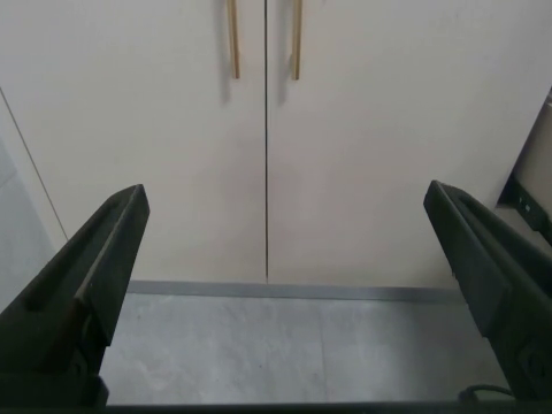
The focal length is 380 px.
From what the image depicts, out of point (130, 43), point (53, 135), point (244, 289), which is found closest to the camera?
point (130, 43)

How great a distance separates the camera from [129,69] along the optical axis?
1.715 feet

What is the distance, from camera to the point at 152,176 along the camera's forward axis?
0.631m

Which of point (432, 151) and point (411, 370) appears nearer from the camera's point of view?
point (432, 151)

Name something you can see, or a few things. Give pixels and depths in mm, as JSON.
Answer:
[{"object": "cabinet doors", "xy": [258, 137], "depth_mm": 588}]

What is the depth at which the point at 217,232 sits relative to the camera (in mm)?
709

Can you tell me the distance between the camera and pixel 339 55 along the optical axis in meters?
0.512

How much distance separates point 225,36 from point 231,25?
3.4 centimetres

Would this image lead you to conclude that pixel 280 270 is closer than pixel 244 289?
Yes

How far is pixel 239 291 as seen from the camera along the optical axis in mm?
875

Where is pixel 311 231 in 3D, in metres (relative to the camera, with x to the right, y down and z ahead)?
(0.064, 0.047, 0.707)

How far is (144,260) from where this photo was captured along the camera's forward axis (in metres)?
0.753

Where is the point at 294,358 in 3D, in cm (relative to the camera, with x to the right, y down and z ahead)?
(3.8, 31.5, 77.8)

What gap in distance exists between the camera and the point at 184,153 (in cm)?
60.5

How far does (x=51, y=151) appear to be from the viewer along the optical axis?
1.976 feet

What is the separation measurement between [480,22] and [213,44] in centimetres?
34.4

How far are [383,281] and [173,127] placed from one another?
0.518 m

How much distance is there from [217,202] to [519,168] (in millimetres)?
509
